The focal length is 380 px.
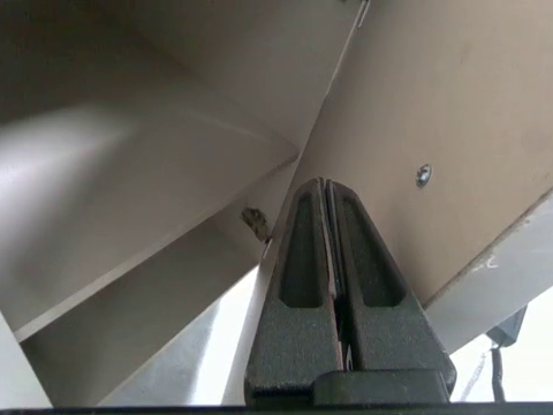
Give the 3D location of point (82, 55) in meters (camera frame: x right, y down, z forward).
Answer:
(-0.276, -0.216, 0.545)

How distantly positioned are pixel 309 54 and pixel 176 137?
19.1 cm

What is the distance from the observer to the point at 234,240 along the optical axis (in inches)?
28.93

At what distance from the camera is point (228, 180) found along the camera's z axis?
44.8 cm

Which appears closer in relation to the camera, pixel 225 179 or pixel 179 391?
pixel 225 179

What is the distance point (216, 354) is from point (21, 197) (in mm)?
485

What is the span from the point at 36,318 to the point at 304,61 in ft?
1.233

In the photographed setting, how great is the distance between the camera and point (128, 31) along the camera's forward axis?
617mm

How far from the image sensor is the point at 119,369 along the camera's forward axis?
0.550 m

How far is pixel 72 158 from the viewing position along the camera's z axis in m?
0.410

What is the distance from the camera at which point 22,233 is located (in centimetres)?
33.6

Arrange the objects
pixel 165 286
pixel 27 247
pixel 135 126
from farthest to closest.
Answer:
pixel 165 286 → pixel 135 126 → pixel 27 247

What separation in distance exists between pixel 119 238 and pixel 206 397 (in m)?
0.448

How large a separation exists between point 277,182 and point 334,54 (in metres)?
0.213

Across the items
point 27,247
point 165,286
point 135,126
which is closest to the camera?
point 27,247

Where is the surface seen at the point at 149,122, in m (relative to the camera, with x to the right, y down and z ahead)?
(-0.161, -0.107, 0.482)

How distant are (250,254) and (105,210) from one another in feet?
1.248

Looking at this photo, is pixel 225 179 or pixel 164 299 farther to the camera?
pixel 164 299

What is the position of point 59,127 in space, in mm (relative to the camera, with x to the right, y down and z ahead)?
(-247, -91, 437)

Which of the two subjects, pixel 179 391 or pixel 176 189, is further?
pixel 179 391

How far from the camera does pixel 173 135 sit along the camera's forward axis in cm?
47.7

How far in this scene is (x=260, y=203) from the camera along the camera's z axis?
0.622 meters

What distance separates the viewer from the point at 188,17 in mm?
534
